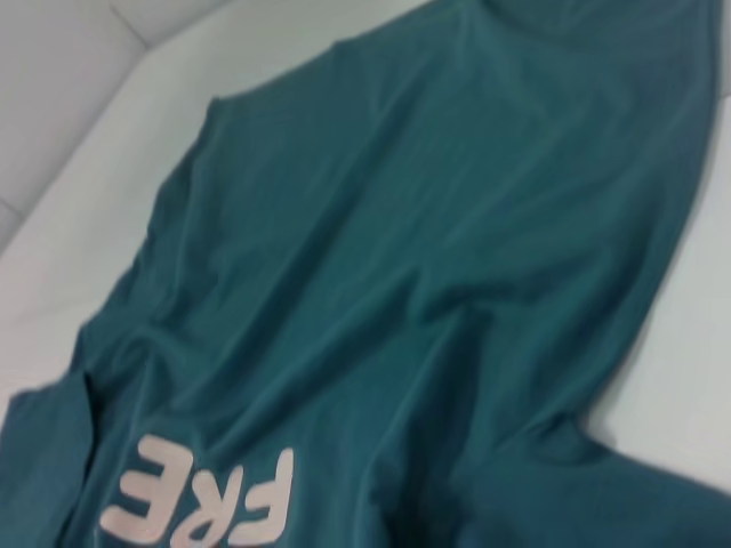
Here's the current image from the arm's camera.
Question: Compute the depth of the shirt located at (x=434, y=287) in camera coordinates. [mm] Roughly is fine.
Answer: 354

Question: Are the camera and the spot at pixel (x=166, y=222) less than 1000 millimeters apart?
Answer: Yes.

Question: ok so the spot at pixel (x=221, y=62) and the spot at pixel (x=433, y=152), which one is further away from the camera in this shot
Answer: spot at pixel (x=221, y=62)

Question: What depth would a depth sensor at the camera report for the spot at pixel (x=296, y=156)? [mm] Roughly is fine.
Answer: 579

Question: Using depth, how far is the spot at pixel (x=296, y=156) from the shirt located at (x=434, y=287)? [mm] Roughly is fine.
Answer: 266

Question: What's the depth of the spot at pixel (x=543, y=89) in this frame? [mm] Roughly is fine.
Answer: 432

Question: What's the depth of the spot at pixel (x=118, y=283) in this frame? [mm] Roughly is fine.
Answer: 615

